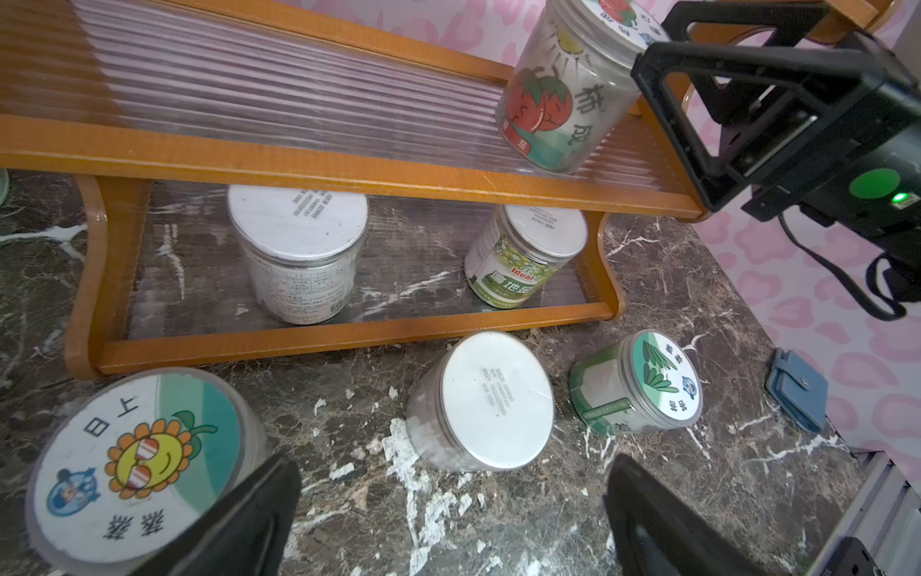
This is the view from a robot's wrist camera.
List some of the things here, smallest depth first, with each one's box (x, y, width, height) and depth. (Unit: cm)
wooden shelf rack: [0, 0, 707, 379]; 13.9 cm
sunflower lid jar: [26, 368, 241, 208]; 15.3 cm
white lid jar: [227, 185, 141, 139]; 19.1 cm
sunflower lid jar: [496, 0, 173, 173]; 19.6 cm
white lid jar: [406, 331, 148, 140]; 20.8 cm
green label jar: [464, 206, 124, 103]; 27.3 cm
white lid jar: [569, 330, 134, 105]; 28.2 cm
blue leather pouch: [766, 348, 62, 85]; 46.6 cm

